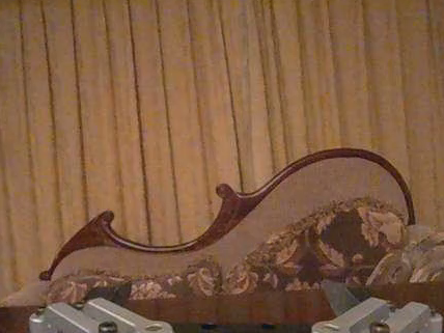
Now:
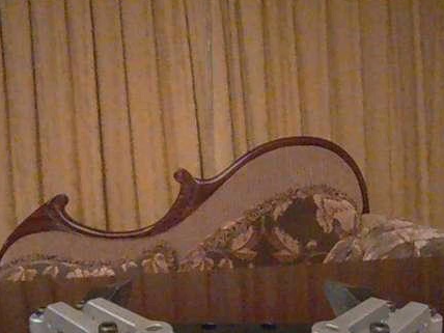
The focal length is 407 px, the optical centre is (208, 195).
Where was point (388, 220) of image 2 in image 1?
[436, 232]
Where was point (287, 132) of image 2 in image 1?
[327, 144]
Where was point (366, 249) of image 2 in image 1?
[416, 264]
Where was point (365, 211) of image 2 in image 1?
[411, 222]
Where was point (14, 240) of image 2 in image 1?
[63, 255]
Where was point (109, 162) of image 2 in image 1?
[151, 177]
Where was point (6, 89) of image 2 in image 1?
[53, 111]
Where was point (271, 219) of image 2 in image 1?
[315, 233]
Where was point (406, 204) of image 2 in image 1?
out of view
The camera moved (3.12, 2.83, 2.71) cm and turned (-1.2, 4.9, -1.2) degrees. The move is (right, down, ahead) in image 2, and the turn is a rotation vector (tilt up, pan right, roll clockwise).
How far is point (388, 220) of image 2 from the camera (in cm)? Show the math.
In image 1: (436, 232)
Lens distortion: small
With the camera's turn undone = (436, 232) rotated by (1.2, -4.9, 1.2) degrees = (391, 226)
Shift in y = 226 - 220 = 6 px, too small to triangulate
Depth ~ 149.0 cm
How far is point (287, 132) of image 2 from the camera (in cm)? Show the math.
In image 1: (327, 144)
Lens distortion: small
With the camera's turn undone = (327, 144) rotated by (1.2, -4.9, 1.2) degrees = (291, 139)
Shift in y = 139 - 132 = 7 px, too small to triangulate
Depth ~ 230.2 cm
